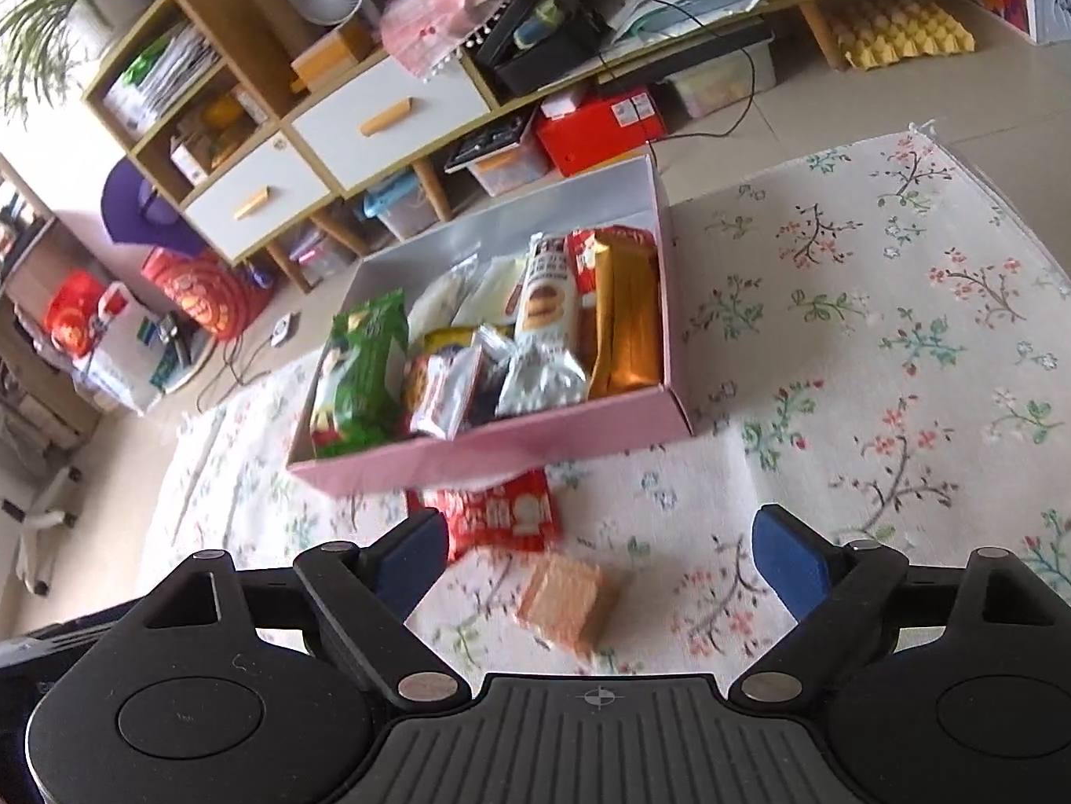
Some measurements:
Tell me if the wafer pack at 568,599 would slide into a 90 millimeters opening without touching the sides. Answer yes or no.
yes
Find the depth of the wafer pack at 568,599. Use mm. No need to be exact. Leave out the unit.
242
